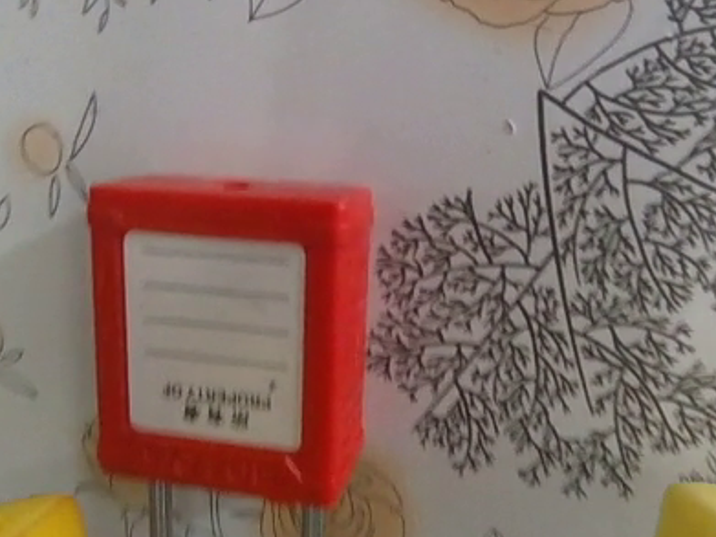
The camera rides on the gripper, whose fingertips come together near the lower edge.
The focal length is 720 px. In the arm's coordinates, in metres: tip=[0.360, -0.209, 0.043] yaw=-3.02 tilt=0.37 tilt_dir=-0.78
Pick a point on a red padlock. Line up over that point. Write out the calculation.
Red padlock: at (227, 328)
Going straight down, the gripper lands at: (408, 444)
Error right in the image ≈ -0.021 m
Error up in the image ≈ 0.025 m
Image right, in the arm's axes = (cos(yaw), sin(yaw)) = (cos(-3.02), sin(-3.02)) = (-0.993, -0.121)
Image up, in the arm's axes = (-sin(yaw), cos(yaw)) = (0.121, -0.993)
Move = error right × image right + error up × image up = -0.021 × (-0.993, -0.121) + 0.025 × (0.121, -0.993) = (0.024, -0.022) m
New position = tip + move = (0.360, -0.209) + (0.024, -0.022) = (0.384, -0.231) m
Length of the move = √(0.024² + (-0.022)²) = 0.033 m
Lined up before moving (within 0.02 m)? 0.033 ≥ 0.02, so no
